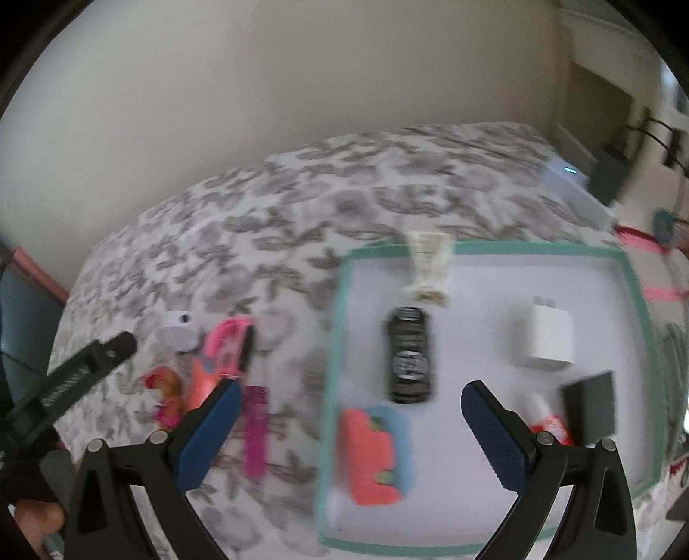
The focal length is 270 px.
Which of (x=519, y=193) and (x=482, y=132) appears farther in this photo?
(x=482, y=132)

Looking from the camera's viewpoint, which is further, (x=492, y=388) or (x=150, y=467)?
(x=492, y=388)

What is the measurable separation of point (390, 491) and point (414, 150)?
40.1 centimetres

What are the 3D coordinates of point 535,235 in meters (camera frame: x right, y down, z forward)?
(0.197, -0.072, 0.224)

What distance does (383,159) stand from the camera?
33.4cm

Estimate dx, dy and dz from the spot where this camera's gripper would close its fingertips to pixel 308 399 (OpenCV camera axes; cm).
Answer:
(-3.4, 4.2, 7.5)

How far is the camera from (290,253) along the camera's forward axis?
28.5cm

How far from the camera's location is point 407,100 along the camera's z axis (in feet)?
1.185

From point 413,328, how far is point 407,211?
0.493 feet

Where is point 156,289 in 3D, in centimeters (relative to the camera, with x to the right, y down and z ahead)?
(-29.6, -2.1, 32.9)

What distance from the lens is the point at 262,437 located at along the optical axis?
19.0cm

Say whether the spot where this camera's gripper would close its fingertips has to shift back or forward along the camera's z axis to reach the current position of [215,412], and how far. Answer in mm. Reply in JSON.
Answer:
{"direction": "back", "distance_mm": 52}

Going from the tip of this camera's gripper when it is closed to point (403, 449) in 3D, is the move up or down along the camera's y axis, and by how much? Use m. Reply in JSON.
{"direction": "down", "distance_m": 0.060}

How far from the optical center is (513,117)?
348 millimetres

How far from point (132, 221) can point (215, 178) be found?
1.069 feet

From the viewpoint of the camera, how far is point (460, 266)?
22.4cm

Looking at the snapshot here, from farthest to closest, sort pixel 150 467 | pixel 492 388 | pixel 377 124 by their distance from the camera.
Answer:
1. pixel 377 124
2. pixel 492 388
3. pixel 150 467

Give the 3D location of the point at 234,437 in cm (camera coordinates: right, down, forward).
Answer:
(-10.3, 12.1, 20.1)

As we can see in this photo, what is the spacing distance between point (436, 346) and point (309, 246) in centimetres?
16.9

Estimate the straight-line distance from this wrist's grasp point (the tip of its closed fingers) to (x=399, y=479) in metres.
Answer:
0.085

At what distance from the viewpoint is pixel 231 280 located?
28.9cm

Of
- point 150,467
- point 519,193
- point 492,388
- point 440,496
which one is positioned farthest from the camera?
point 519,193

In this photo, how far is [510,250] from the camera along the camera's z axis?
0.199m

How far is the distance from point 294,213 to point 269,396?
218 mm

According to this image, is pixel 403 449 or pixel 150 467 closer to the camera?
pixel 150 467

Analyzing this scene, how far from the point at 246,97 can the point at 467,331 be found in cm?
51.5

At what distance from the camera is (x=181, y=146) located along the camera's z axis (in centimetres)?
41.1
